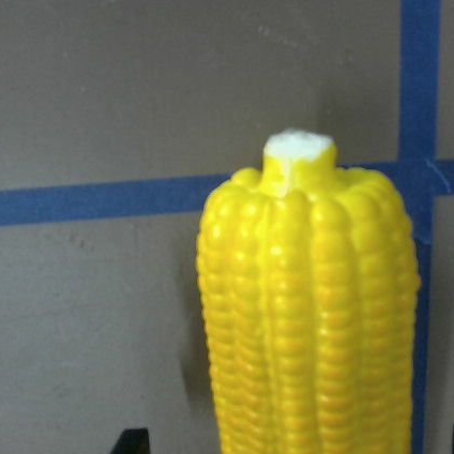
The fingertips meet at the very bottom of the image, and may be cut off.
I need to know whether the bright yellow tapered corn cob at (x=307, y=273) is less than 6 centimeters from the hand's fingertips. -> no
